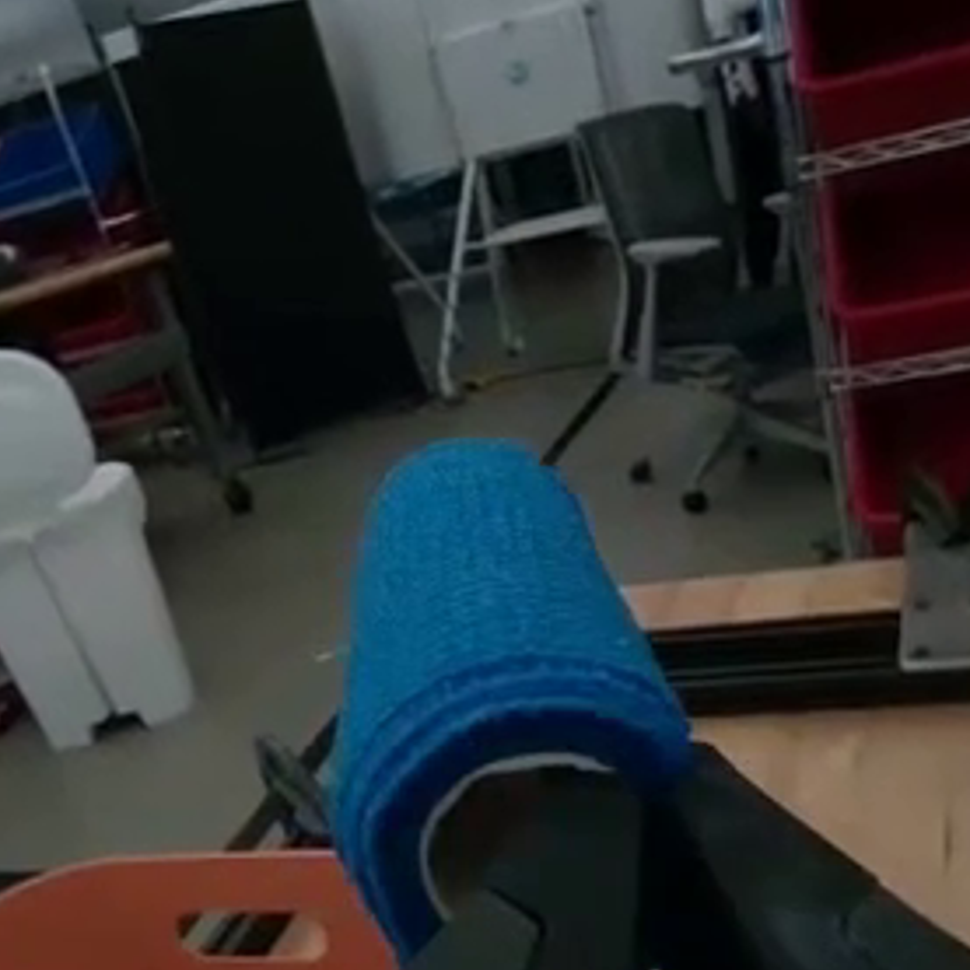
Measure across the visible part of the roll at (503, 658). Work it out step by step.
Real size ≈ 3.2 cm
Opposite edges: (341, 739), (620, 600)
Size in the image = √((620 - 341)² + (739 - 600)²) = 312 px
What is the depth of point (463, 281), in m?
4.937
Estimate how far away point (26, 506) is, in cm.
229.0
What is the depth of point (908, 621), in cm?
60.9
